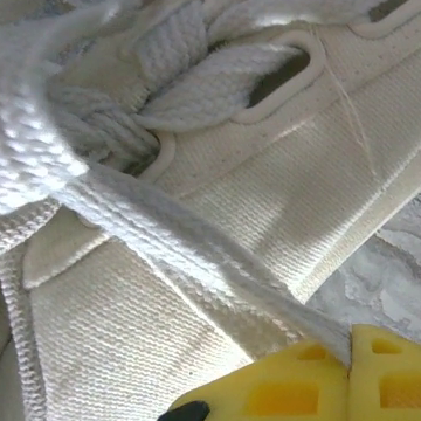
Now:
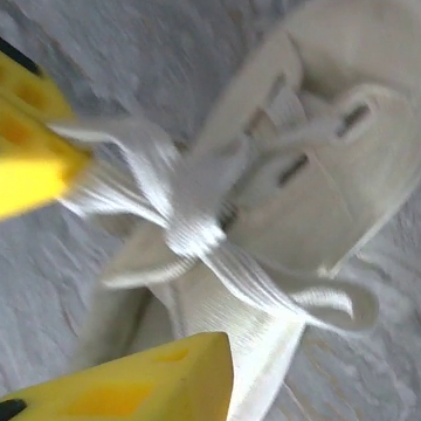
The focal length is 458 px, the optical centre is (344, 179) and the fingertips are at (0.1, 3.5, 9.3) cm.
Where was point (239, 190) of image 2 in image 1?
[160, 100]
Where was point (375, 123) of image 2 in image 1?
out of view
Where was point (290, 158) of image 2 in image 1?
[273, 49]
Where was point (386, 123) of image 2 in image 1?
out of view
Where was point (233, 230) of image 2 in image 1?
[145, 175]
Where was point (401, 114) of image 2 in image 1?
out of view
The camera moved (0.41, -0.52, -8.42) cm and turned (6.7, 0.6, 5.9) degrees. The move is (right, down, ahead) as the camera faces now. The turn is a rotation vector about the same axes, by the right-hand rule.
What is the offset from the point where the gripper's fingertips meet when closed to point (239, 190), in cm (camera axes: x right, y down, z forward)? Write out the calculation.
Match in image 1: (160, 100)
Lens distortion: small
Corrected for the turn = (160, 100) rotated by (-6.7, -0.6, -5.9) degrees = (152, 173)
Shift in x = 152 - 239 = -87 px
Pixels from centre = 152 - 344 = -192 px
Depth = (focal length × move right - pixels from centre × move ahead) / shift = (458 × 0.41 - (-192) × (-8.42)) / (-87) = (187.78 - 1616.64) / (-87) = -1428.86 / (-87) = 16.4 cm
Right of the camera = (x - centre x) × depth / focal length = (239 - 344) × 16.4 / 458 = -3.8 cm
Down from the camera = (y - centre y) × depth / focal length = (190 - 179) × 16.4 / 458 = 0.4 cm
Offset = (right, down, depth) - fingertips = (-3.8, 0.4, 16.4) - (0.1, 3.5, 9.3) = (-3.9, -3.1, 7.1) cm
If I closed now, would that point be between the fingertips? no
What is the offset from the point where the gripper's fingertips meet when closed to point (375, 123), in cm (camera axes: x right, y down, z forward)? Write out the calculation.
Match in image 1: out of view, so can't triangulate
Depth by eye ≈ 18.1 cm
Right of the camera = (x - centre x) × depth / focal length = (375 - 344) × 18.1 / 458 = 1.2 cm
Down from the camera = (y - centre y) × depth / focal length = (123 - 179) × 18.1 / 458 = -2.2 cm
Offset = (right, down, depth) - fingertips = (1.2, -2.2, 18.1) - (0.1, 3.5, 9.3) = (1.1, -5.7, 8.8) cm
If I closed now, would that point be between the fingertips? no
